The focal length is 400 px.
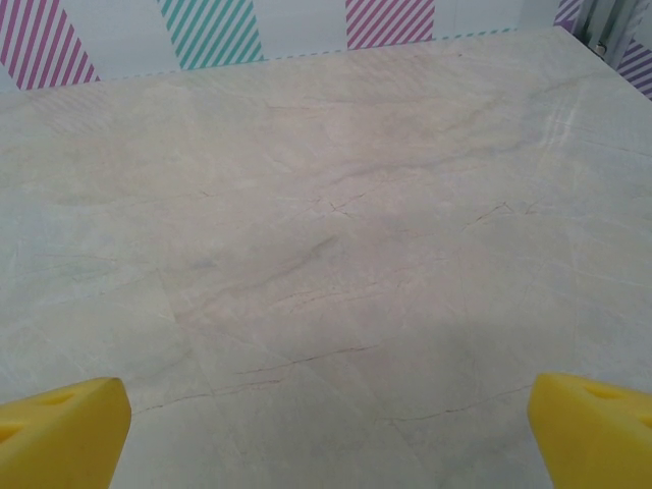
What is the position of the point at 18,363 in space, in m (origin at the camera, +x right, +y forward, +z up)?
(-0.147, 0.192, -0.057)

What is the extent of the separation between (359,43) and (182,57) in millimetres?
182

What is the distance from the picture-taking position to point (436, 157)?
0.269m

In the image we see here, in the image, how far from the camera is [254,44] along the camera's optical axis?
40.5 centimetres

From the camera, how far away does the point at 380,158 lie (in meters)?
0.274

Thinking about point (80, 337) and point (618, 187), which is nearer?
point (80, 337)

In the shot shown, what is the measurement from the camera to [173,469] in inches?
6.11

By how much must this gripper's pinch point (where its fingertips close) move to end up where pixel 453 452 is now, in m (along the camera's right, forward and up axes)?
(0.049, 0.057, -0.043)

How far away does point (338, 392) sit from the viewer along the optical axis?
17.0cm

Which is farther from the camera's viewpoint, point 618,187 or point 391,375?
point 618,187

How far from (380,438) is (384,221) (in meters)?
0.119

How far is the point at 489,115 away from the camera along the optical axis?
0.297 meters

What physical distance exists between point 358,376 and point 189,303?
0.094 meters

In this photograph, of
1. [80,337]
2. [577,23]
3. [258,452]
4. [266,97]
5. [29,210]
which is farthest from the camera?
[577,23]

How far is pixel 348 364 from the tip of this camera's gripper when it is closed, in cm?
8.7

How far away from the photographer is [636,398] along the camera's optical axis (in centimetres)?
7.6

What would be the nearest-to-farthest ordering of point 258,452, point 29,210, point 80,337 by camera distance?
point 258,452 → point 80,337 → point 29,210

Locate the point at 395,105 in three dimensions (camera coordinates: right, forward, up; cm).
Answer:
(5.9, 31.7, 11.2)

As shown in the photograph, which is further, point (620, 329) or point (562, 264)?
point (562, 264)

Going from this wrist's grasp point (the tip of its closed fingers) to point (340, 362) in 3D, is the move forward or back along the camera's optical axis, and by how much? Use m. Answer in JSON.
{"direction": "forward", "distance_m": 0.086}

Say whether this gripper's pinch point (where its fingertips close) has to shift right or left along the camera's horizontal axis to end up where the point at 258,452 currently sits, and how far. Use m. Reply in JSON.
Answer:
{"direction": "left", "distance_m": 0.026}

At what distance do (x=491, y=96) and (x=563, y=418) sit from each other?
291mm

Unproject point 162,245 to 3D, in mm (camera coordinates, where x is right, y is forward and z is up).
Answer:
(-94, 237, 1)

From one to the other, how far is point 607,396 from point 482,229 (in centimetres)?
15.5

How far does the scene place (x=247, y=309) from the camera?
202 millimetres

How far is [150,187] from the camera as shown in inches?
10.80
